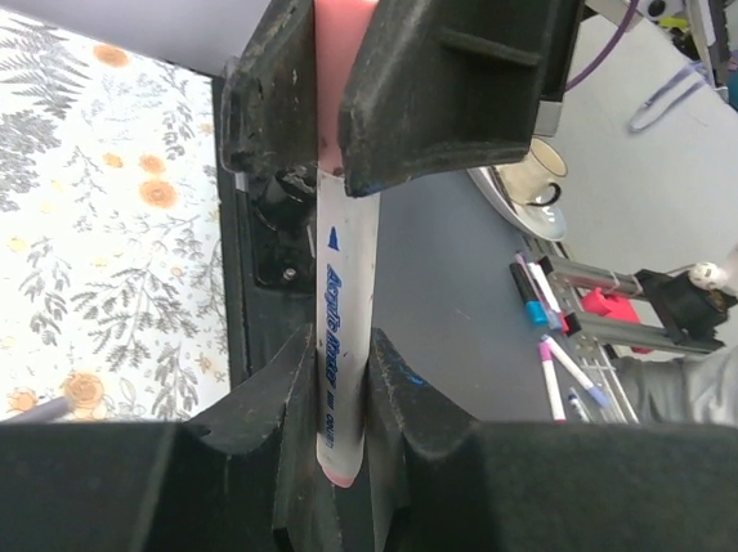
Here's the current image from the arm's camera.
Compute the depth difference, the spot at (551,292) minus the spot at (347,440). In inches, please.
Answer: I'd say 26.3 inches.
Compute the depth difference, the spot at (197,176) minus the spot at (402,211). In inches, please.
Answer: I'd say -6.8 inches.
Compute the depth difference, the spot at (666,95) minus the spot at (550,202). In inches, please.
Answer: I'd say 55.0 inches.
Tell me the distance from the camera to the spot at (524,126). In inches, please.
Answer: Roughly 4.9 inches from the viewpoint.
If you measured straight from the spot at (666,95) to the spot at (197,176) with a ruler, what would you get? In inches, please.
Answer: About 93.9 inches.
